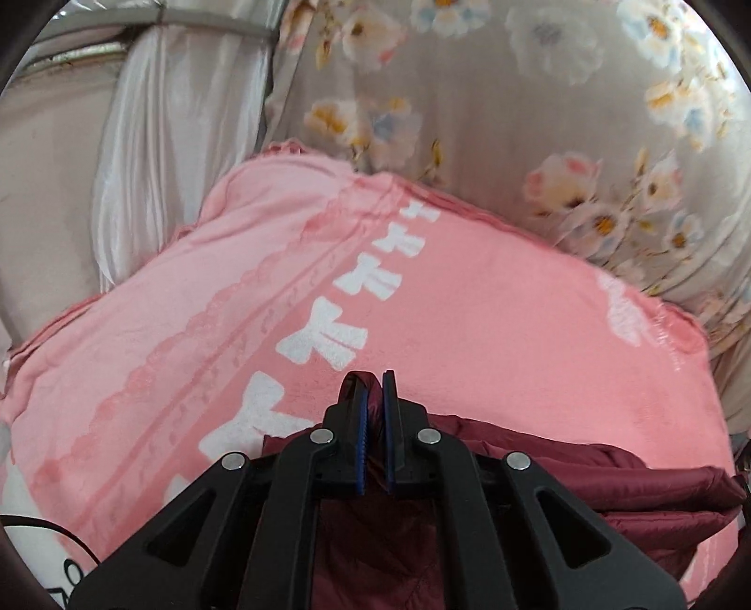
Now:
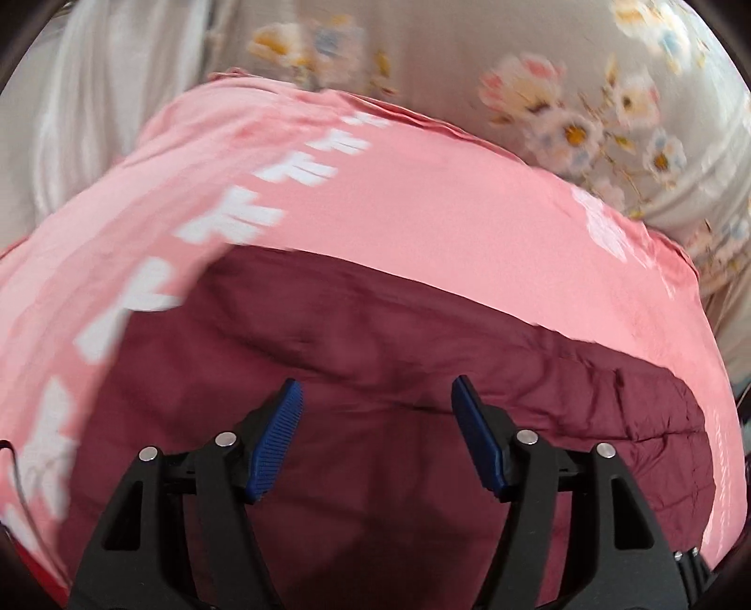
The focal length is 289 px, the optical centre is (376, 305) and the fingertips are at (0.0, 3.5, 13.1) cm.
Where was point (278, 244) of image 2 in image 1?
[368, 367]
